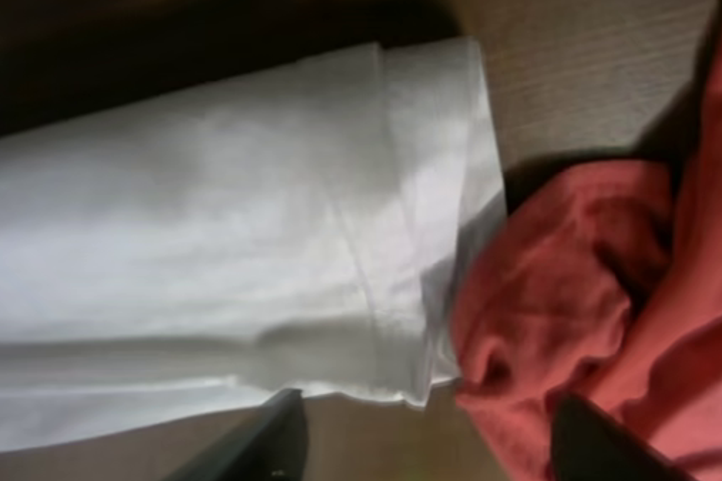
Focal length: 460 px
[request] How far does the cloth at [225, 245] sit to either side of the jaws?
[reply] 5.9 cm left
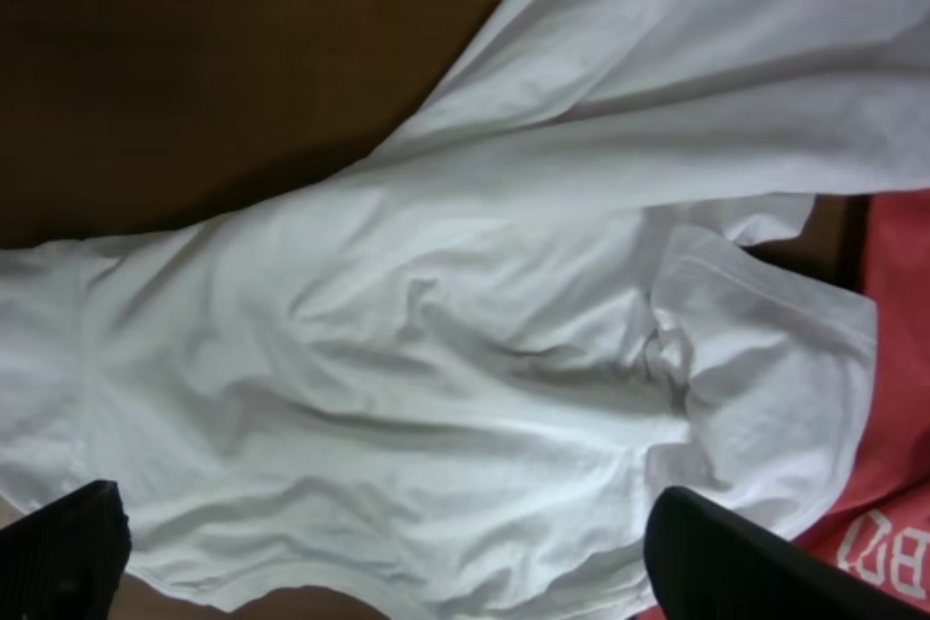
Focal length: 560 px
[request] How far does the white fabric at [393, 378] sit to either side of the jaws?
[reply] 0.3 cm right
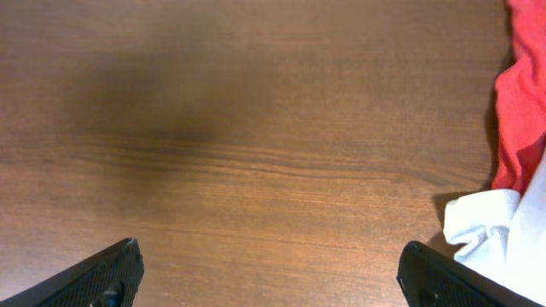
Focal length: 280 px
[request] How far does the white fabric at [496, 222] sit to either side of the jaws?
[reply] 22.2 cm right
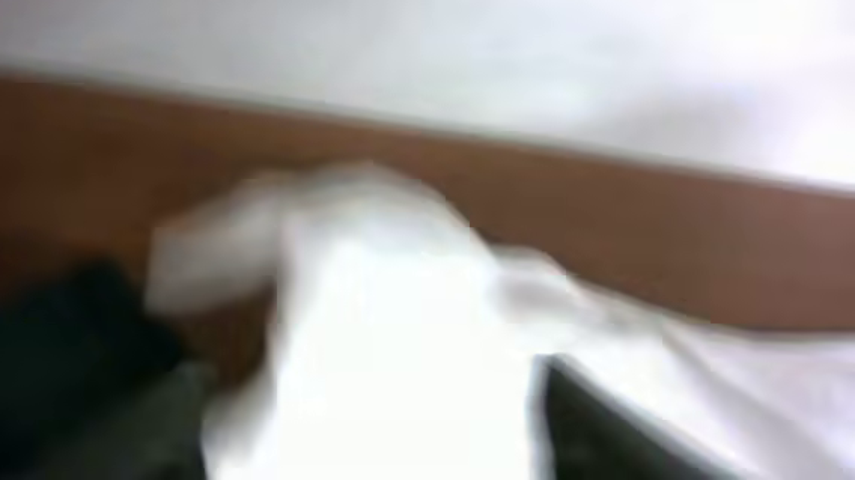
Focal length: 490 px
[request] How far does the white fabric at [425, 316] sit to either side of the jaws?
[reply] 3.6 cm right
